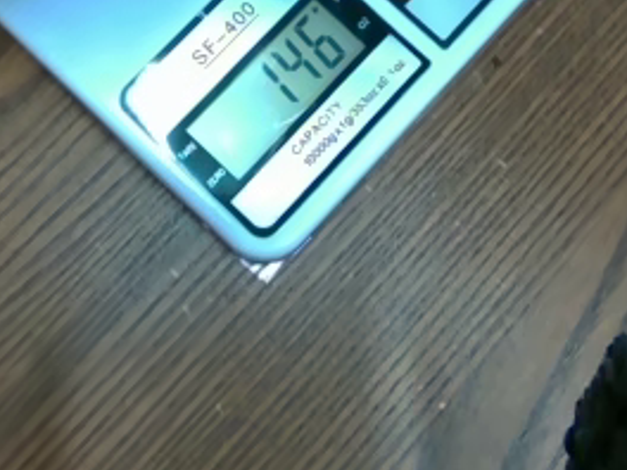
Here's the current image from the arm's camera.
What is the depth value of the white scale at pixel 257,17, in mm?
It's 214 millimetres away.
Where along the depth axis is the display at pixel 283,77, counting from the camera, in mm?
That's 212 millimetres.
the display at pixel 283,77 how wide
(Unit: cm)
Around 2.1 centimetres, I'd say.
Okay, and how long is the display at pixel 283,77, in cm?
I'd put the display at pixel 283,77 at 5.1 centimetres.
